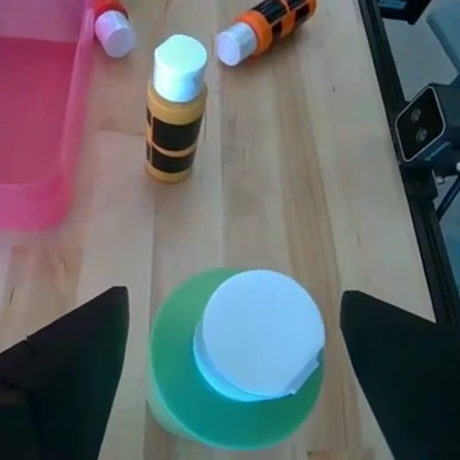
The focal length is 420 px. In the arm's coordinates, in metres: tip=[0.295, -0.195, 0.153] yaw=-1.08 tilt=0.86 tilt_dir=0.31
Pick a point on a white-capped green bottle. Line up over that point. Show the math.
White-capped green bottle: pixel (237, 362)
Where the gripper would land: (237, 306)
Gap right in the image ≈ -0.006 m
Gap up in the image ≈ -0.018 m
Image right, in the arm's axes = (cos(yaw), sin(yaw)) = (cos(-1.08), sin(-1.08)) = (0.471, -0.882)
Image up, in the arm's axes = (-sin(yaw), cos(yaw)) = (0.882, 0.471)
Move = gap right · image right + gap up · image up = -0.006 · (0.471, -0.882) + (-0.018) · (0.882, 0.471) = (-0.019, -0.003) m
New position = tip + move = (0.295, -0.195) + (-0.019, -0.003) = (0.276, -0.198) m
Length of the move = √((-0.019)² + (-0.003)²) = 0.019 m
Lined up before the move (within 0.02 m)? 0.019 < 0.02, so yes
